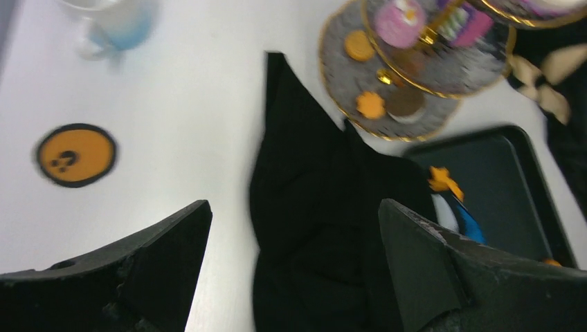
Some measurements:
Operator: Which way, left or right, should the white mug @ x=117, y=20 be dragged across the image to reach the black garment @ x=322, y=181?
a: right b: left
Robot: a
Operator: Would 190 millimetres of travel straight ahead put the fingertips short of the white mug @ x=117, y=20?
a: No b: Yes
Robot: b
Operator: Image-space vertical direction needed to move the black garment @ x=322, y=181 onto the white mug @ x=117, y=20: up or down?
a: down b: up
Robot: b
Operator: Is it true that advancing the gripper 250 millimetres would make its fingertips overshoot the black garment @ x=322, y=181?
a: Yes b: No
Robot: a
